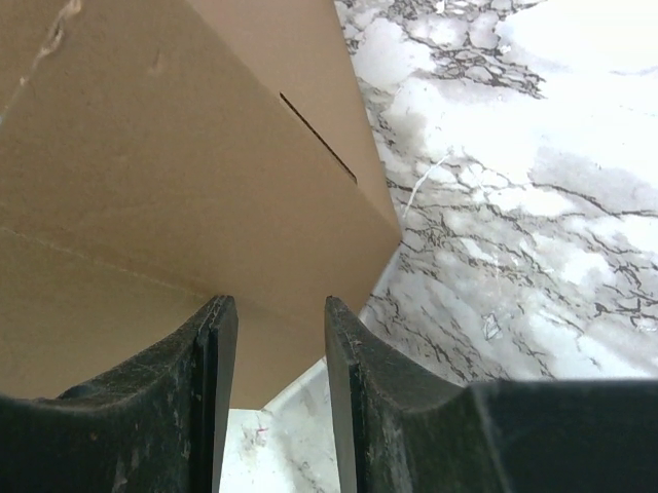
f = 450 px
* **measured depth of pixel (x=563, y=254):** 0.201 metres
* **measured depth of pixel (x=656, y=102):** 0.202 metres
* **measured depth of pixel (x=597, y=434):** 0.032 metres
* **measured depth of pixel (x=199, y=407):** 0.095 metres
* **measured depth of pixel (x=167, y=243):** 0.132 metres
* **measured depth of pixel (x=61, y=217):** 0.108 metres
* **viewer distance to pixel (x=309, y=407):** 0.236 metres
